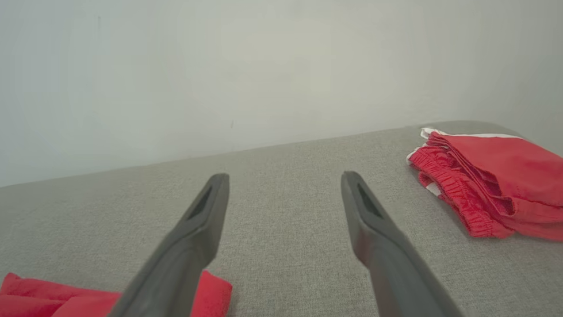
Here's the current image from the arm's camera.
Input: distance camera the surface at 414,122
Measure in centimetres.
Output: The depth is 59.3cm.
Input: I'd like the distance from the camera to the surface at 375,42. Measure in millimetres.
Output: It's about 526mm away.
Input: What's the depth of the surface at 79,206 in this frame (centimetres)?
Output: Its depth is about 38.1cm.
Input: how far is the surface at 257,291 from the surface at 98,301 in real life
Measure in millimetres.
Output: That's roughly 122mm.
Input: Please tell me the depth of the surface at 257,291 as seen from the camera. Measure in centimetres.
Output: 22.3cm or so.
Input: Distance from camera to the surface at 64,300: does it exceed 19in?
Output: no
